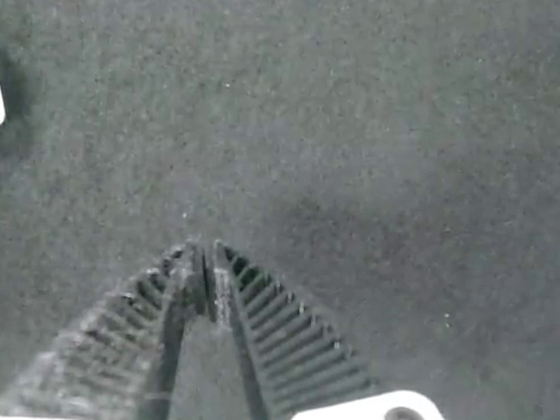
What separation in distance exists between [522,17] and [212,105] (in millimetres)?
103

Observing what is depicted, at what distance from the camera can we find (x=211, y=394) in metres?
0.160

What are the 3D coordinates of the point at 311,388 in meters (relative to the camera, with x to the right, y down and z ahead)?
(0.005, 0.029, 0.086)

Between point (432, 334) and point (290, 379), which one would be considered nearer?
point (290, 379)

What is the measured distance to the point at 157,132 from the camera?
15.9 cm

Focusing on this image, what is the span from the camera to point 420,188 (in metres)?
0.167

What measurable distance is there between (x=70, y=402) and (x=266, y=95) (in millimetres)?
109

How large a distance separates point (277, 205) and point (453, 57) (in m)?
0.073

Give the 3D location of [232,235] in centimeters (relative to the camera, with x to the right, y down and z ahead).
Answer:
(-1.5, 0.8, 16.1)

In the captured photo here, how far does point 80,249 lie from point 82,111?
4.3 cm

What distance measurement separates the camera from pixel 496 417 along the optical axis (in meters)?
0.168

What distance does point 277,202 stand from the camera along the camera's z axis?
16.2 cm

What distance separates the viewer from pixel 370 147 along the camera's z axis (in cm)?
16.5

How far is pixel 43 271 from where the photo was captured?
0.155 meters

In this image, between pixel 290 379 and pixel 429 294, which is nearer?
pixel 290 379

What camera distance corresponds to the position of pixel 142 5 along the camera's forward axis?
15.9 centimetres

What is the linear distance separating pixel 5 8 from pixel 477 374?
18.5cm

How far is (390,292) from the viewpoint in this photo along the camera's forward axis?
16.5 cm

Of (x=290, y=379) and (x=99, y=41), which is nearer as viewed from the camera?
(x=290, y=379)

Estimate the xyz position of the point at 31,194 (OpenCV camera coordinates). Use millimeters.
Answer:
(-76, -5, 155)

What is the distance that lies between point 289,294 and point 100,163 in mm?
82
